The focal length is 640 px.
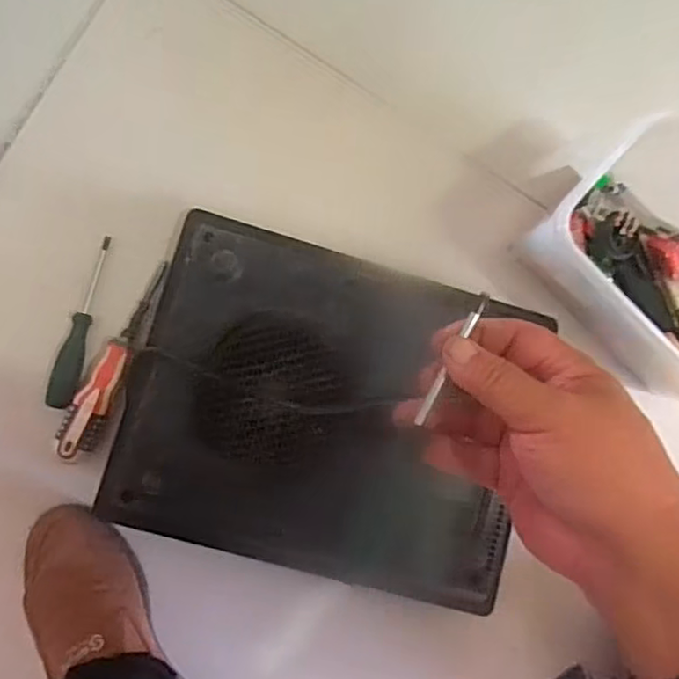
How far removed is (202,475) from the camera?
1.675ft

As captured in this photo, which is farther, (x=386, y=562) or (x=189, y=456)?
(x=386, y=562)

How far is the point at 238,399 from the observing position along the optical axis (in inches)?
20.03

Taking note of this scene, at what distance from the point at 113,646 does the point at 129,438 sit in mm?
162

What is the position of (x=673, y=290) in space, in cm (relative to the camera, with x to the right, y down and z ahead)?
(29.3, -4.3, 55.8)

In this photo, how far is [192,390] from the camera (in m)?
0.496

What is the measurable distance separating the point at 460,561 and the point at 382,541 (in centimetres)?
6.8

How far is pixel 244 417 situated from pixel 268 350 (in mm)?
58

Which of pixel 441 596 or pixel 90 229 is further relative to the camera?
pixel 90 229

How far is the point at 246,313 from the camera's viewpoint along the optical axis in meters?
0.533

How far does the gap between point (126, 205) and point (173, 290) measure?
15.4 cm

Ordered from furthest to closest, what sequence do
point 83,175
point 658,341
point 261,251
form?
point 83,175
point 261,251
point 658,341

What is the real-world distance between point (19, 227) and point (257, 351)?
25.7 centimetres

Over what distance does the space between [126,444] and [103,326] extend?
0.116 meters

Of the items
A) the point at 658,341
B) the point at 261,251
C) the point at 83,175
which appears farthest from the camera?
the point at 83,175

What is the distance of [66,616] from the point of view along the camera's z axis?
0.523m

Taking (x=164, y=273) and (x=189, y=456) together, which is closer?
(x=189, y=456)

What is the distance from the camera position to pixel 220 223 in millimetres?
564

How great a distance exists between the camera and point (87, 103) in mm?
595

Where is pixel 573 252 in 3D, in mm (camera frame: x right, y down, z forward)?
(176, -65, 480)

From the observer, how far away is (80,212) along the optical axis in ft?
2.018

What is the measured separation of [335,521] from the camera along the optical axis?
55.1cm

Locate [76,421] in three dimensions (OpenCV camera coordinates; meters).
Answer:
(-0.224, 0.070, 0.540)
